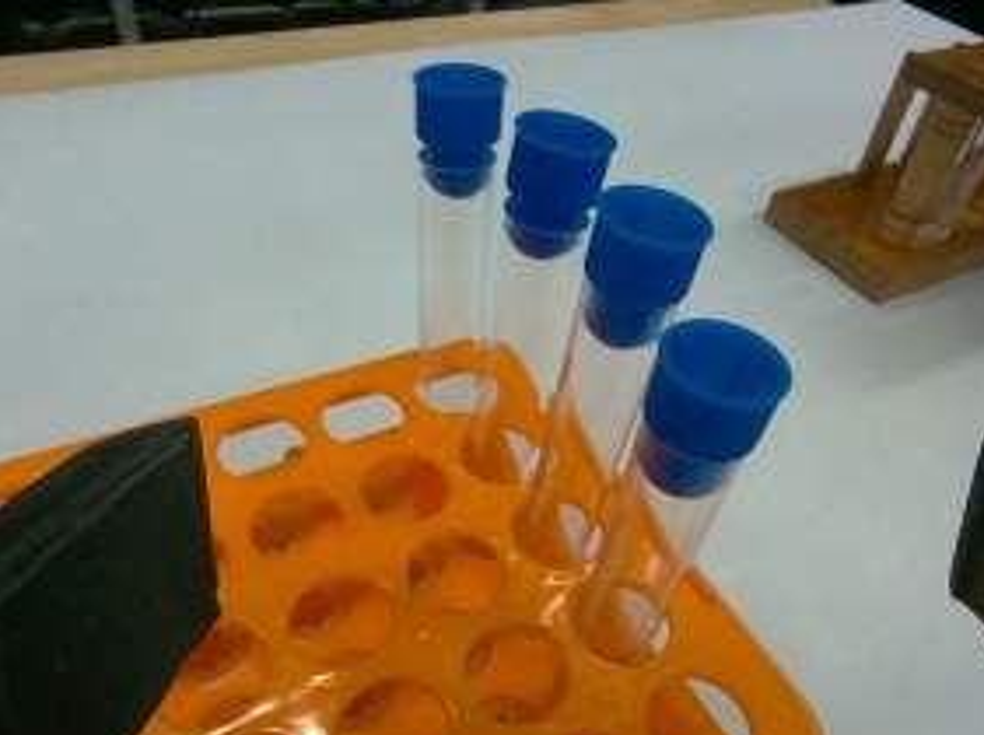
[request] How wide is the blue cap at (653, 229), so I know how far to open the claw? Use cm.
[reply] 1.4cm.
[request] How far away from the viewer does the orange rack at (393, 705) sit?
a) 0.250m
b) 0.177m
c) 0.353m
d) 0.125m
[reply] d
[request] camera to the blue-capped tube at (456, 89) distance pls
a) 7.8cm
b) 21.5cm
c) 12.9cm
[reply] c
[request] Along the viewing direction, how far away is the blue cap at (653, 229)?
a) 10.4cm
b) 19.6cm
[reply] a
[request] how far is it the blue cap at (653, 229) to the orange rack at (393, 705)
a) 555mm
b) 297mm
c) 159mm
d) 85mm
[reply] d
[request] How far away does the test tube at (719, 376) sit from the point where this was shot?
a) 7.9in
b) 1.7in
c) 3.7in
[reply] c
